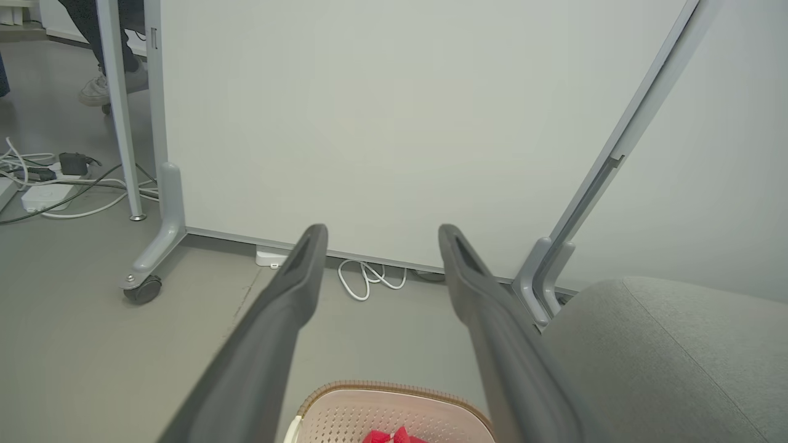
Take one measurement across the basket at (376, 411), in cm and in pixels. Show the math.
True size: about 26.0 cm
Endpoints: (298, 411), (479, 411)
Apparent size = 479 - 298 = 181 px
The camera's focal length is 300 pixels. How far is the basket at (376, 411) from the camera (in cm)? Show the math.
Depth = focal length * true size / apparent size = 300 * 26.0 / 181 = 43.1 cm
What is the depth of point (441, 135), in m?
0.662
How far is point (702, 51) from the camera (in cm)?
59.6
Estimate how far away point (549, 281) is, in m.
0.897
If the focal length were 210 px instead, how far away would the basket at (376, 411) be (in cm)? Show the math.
Depth = focal length * true size / apparent size = 210 * 26.0 / 181 = 30.2 cm
